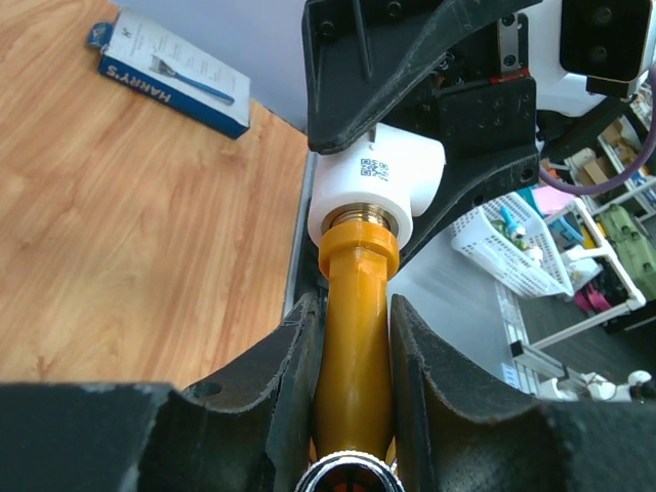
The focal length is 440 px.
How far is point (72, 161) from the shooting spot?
47.4cm

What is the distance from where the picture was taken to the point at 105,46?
543 mm

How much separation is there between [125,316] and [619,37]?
0.427 m

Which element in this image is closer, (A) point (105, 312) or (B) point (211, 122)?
(A) point (105, 312)

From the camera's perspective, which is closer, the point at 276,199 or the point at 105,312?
the point at 105,312

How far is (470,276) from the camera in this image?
2.967 feet

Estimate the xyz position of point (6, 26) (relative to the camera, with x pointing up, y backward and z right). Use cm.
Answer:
(24.1, -50.9, -35.1)

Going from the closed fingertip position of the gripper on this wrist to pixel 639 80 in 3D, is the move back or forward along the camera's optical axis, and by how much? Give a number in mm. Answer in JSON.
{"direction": "forward", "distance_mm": 49}

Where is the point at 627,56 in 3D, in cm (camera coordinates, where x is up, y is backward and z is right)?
(8.8, -19.5, 13.9)

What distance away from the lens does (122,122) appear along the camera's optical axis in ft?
1.776

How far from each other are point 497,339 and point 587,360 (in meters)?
2.924

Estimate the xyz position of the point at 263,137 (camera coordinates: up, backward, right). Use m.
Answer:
(0.169, -0.701, -0.098)

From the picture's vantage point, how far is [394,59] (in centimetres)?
16.4

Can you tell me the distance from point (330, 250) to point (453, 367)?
6.6 cm

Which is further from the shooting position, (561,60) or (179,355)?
(179,355)

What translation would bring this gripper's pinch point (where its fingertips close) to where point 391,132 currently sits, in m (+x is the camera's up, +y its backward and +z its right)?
(0.062, -0.020, 0.015)

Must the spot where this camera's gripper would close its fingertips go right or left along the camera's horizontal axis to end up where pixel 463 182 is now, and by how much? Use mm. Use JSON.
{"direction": "right", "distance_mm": 62}

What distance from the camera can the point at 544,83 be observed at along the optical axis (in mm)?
230

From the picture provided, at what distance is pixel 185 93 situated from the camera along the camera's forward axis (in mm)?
590

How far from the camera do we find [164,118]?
586 mm

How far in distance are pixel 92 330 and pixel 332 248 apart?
1.107 feet

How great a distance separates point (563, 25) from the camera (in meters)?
0.210

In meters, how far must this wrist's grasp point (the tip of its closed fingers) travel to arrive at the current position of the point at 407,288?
0.601

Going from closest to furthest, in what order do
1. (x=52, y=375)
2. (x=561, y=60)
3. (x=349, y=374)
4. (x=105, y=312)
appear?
1. (x=349, y=374)
2. (x=561, y=60)
3. (x=52, y=375)
4. (x=105, y=312)

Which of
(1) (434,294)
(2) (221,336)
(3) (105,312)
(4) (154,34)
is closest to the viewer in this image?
(3) (105,312)

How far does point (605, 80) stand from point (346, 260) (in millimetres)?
171

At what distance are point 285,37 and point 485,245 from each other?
0.537 m
